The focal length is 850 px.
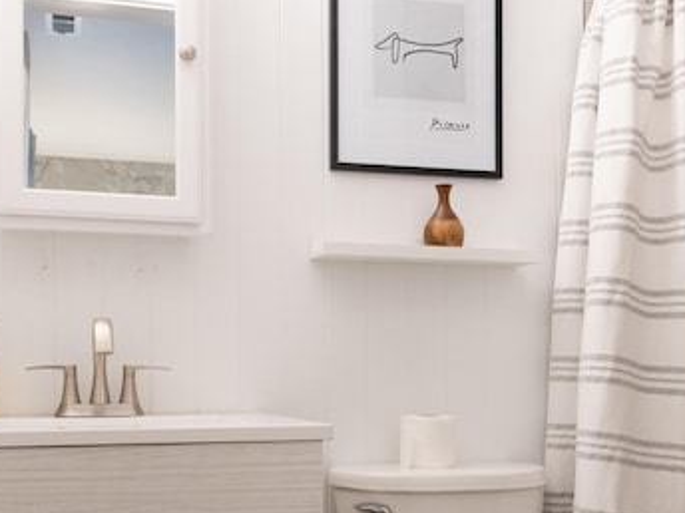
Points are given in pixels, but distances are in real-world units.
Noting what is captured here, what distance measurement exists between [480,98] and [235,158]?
0.59 meters

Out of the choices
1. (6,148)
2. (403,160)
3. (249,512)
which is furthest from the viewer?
(403,160)

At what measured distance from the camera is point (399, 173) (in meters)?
1.93

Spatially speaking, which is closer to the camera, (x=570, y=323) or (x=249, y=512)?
(x=249, y=512)

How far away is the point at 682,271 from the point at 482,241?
1.45 feet

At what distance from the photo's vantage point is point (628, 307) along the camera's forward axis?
1758 millimetres

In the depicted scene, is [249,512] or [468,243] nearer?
[249,512]

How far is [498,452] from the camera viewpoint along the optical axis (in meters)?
1.92

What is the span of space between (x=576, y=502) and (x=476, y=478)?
0.74ft

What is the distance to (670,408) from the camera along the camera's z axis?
1704 mm

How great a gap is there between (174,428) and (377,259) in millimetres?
663

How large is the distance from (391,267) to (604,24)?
72 cm

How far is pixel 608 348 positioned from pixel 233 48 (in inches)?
40.2

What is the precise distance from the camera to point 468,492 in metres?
1.65

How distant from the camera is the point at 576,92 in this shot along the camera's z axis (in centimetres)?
197

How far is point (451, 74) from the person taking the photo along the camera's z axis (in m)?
1.98

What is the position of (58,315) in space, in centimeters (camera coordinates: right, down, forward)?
(-57, 12, 171)

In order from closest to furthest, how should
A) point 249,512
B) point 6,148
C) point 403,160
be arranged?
1. point 249,512
2. point 6,148
3. point 403,160

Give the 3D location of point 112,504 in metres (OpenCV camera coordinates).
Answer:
(-0.36, 0.39, 1.29)

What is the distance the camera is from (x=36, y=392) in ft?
5.52

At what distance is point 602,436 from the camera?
1692 mm

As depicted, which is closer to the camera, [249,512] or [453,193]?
[249,512]

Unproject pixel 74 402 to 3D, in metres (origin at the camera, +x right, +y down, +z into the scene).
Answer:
(-0.52, 0.29, 1.63)
